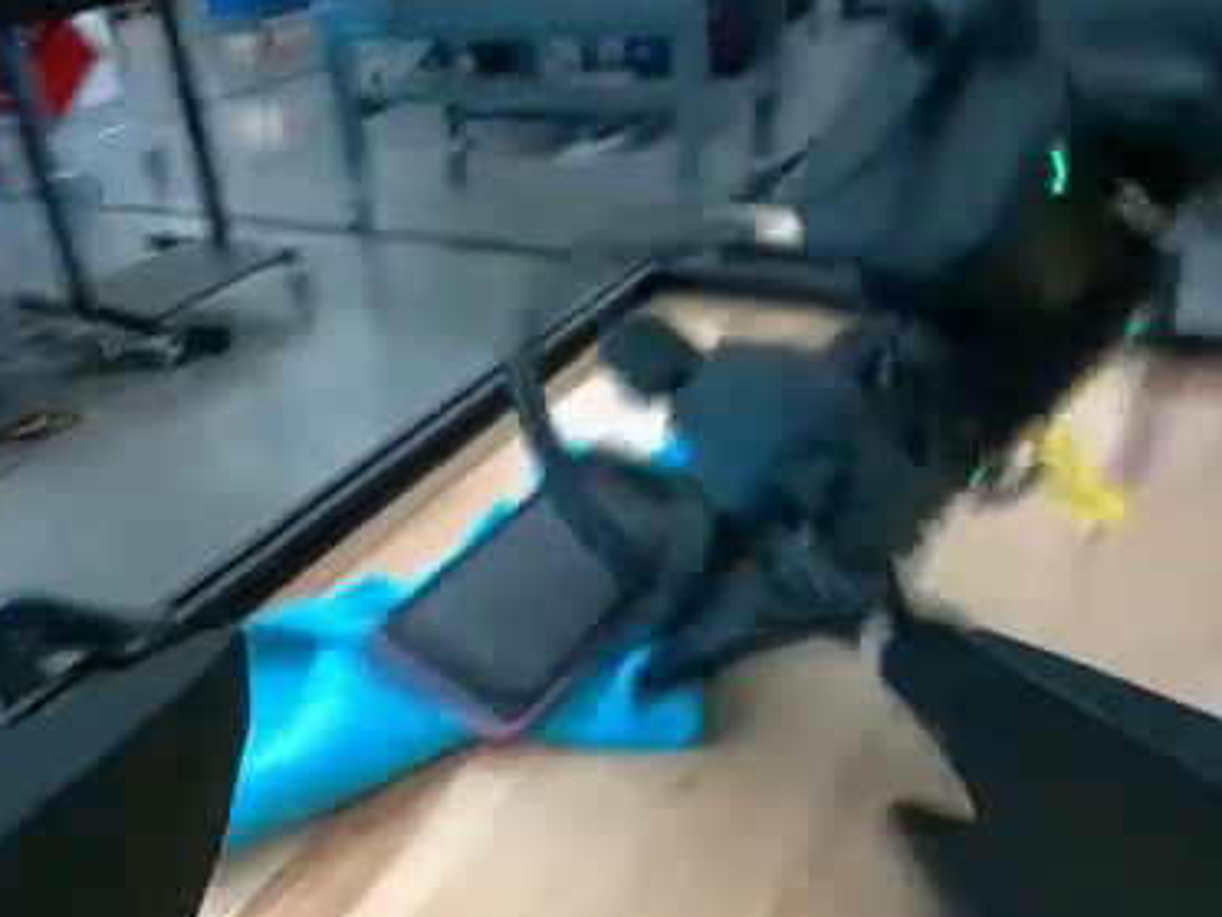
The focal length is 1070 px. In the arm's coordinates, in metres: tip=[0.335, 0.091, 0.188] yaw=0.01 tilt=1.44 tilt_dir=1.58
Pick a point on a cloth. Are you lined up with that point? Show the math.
Cloth: pixel (346, 708)
Spot straight below the gripper: below the picture
Offset right in the picture ≈ -0.073 m
Offset up in the picture ≈ 0.203 m
Picture right, in the arm's axes = (cos(yaw), sin(yaw)) = (cos(0.01), sin(0.01)) = (1.000, 0.010)
Picture up, in the arm's axes = (-sin(yaw), cos(yaw)) = (-0.010, 1.000)
Move = offset right × picture right + offset up × picture up = -0.073 × (1.000, 0.010) + 0.203 × (-0.010, 1.000) = (-0.075, 0.202) m
Goal = tip + move = (0.335, 0.091) + (-0.075, 0.202) = (0.260, 0.293) m
Length of the move = √((-0.075)² + 0.202²) = 0.215 m
Lined up (within 0.02 m)? 0.215 ≥ 0.02, so no
